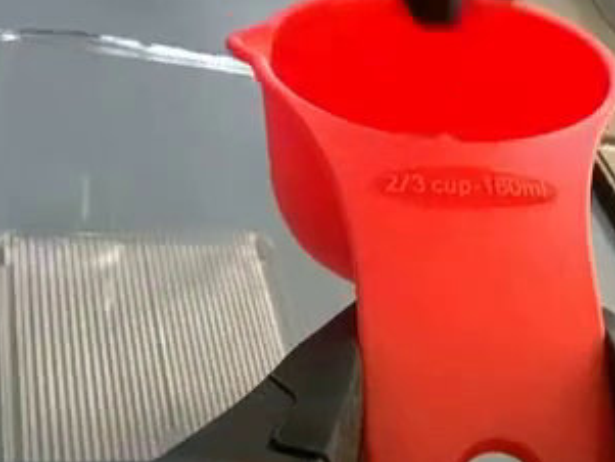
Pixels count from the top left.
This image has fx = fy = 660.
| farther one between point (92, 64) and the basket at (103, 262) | the basket at (103, 262) |
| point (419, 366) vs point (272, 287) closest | point (419, 366) |
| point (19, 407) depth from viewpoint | 27.7 cm |
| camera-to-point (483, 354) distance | 8.5 cm |
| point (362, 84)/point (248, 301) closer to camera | point (362, 84) |
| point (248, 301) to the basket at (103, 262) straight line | 6.8 cm |
